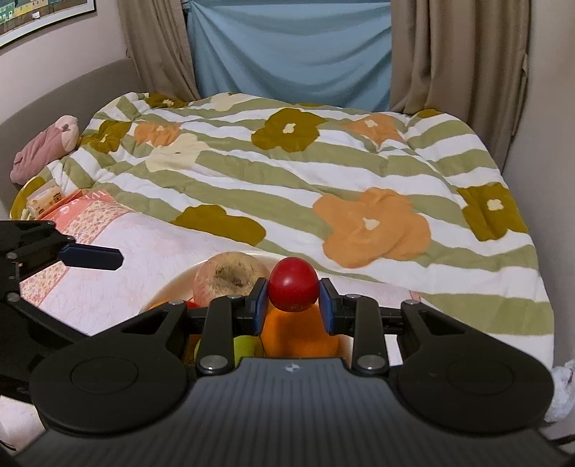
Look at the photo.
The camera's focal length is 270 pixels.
Prompt: How far away from the viewer does the flowered quilt @ (323, 172) sit? Answer in inches. No need to be exact.
Response: 28

Prompt: How far away from the viewer does point (104, 266) sit? Answer in inches. No need to be exact.
Response: 7

Prompt: How far away from the viewer does point (163, 282) sit? Answer in inches. No need to be exact.
Response: 11

Prompt: How far away from the viewer does point (458, 171) sit? Answer in inches. No need to be exact.
Response: 28

Prompt: How far away from the viewer does point (242, 216) sit? Answer in inches. No need to be exact.
Response: 25

Prompt: How far away from the viewer does point (116, 58) sit? Answer in inches. No need to be exact.
Response: 46

Prompt: How far into the scene is point (112, 79), counting from the camera? Answer in inches. No need to be exact.
Response: 44

Prompt: Can you tell if point (276, 97) is more than 20 inches away from the camera?
Response: yes

